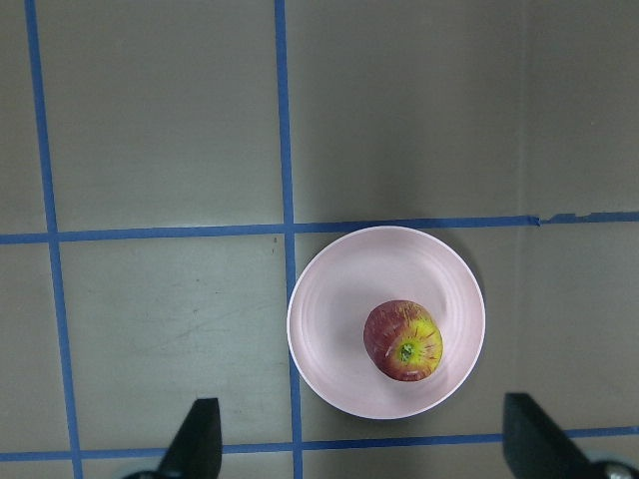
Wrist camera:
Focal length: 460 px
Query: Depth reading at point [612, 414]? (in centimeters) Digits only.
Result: 50.6
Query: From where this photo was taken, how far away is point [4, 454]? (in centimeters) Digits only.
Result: 49.4
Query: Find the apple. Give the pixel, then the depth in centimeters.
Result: [403, 341], 41.3 cm
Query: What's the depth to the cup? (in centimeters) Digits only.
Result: not in view
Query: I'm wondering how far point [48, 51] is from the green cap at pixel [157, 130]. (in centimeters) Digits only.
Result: no green cap in this image
